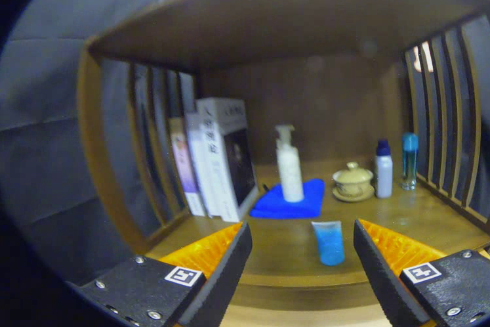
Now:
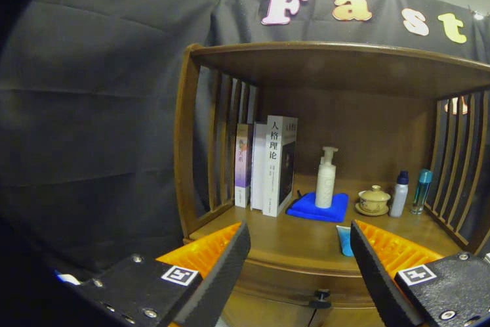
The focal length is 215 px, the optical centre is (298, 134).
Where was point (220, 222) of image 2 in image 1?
[178, 237]
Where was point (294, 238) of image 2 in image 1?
[263, 245]
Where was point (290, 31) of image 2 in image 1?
hidden
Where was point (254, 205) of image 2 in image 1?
[212, 212]
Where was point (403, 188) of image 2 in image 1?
[386, 161]
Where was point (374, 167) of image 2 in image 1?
[346, 141]
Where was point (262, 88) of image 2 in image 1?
[198, 75]
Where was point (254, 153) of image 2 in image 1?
[195, 151]
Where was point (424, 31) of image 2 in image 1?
out of view
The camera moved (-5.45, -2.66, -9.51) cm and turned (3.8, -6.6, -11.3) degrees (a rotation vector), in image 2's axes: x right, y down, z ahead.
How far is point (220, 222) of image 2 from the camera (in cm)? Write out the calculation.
In image 1: (178, 237)
Lens distortion: too large to triangulate
Estimated depth ~ 39.6 cm
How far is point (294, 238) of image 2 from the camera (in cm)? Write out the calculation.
In image 1: (263, 245)
Lens distortion: too large to triangulate
Estimated depth ~ 36.9 cm
